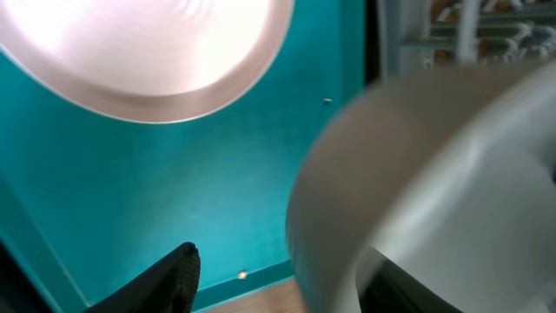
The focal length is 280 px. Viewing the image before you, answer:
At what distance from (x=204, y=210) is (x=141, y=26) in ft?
0.523

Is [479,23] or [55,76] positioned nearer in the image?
[55,76]

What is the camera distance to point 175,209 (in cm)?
25.4

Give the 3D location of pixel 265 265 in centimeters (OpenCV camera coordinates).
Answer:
(-1.5, 12.1, 31.5)

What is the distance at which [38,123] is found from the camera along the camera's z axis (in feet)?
0.645

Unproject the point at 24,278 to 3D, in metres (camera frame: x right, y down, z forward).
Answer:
(-0.201, 0.096, 0.221)

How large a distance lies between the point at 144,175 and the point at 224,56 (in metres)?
0.117

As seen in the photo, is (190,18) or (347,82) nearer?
(190,18)

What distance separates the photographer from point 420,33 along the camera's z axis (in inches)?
7.58

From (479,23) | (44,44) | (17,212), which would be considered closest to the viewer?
(44,44)

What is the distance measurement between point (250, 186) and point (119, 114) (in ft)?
0.415

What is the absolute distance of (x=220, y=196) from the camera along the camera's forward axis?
0.865ft

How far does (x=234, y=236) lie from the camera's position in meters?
0.286

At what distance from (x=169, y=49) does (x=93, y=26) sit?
0.155 feet

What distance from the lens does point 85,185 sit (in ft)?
0.730

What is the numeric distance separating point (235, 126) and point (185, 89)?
5.1 cm

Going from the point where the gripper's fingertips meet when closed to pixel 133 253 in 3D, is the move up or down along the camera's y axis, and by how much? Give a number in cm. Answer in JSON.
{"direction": "down", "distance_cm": 5.5}

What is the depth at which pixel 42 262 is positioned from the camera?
226 millimetres

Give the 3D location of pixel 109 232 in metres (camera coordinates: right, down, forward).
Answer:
(-0.147, 0.066, 0.244)

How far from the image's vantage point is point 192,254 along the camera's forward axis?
0.090m

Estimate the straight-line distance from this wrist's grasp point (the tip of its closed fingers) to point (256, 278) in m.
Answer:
0.239

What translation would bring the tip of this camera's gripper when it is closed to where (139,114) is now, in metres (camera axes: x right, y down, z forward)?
(-0.097, -0.064, 0.103)

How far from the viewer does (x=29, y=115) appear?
0.633 feet

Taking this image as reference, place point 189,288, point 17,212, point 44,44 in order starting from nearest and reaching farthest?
point 189,288, point 44,44, point 17,212

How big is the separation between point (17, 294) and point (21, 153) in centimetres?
11.0

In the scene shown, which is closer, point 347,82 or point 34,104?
point 34,104

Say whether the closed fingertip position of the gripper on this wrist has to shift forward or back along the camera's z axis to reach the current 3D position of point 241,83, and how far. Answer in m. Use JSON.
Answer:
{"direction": "forward", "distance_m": 0.117}
